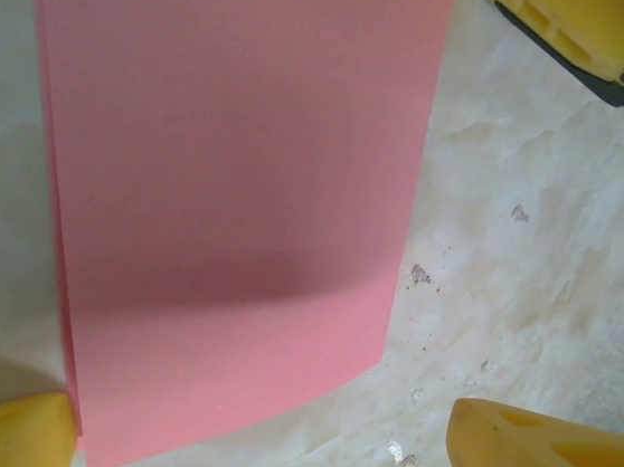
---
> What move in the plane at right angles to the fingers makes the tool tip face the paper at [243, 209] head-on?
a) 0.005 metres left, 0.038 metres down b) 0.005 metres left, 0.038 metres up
b
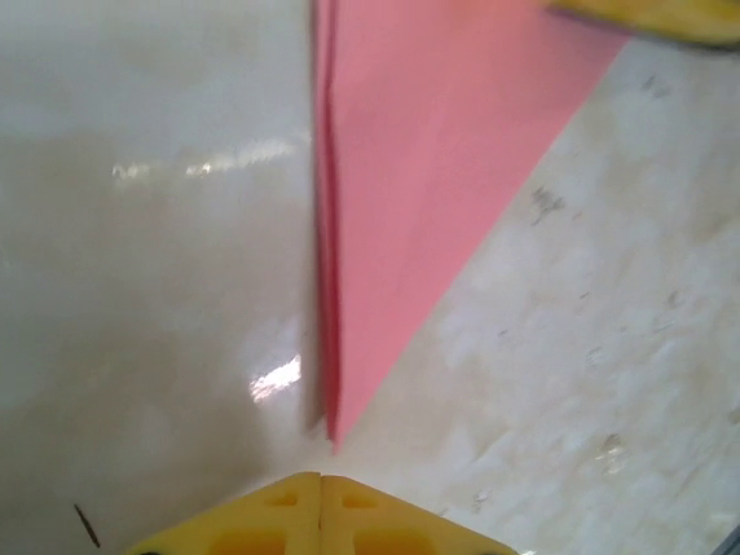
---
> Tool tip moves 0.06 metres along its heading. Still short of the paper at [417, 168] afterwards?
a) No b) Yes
a
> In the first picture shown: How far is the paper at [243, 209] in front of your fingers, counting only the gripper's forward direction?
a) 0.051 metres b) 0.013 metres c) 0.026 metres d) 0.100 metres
c
